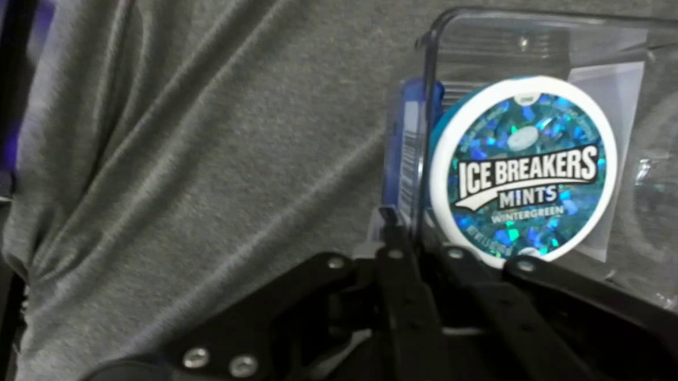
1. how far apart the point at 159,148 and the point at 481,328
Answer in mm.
248 millimeters
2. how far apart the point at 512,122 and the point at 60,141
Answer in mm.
268 millimeters
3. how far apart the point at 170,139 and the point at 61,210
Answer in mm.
84 millimeters
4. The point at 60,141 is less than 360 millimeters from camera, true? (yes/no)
Yes
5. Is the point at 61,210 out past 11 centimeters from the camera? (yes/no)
Yes
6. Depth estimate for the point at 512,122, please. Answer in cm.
17.6 centimeters
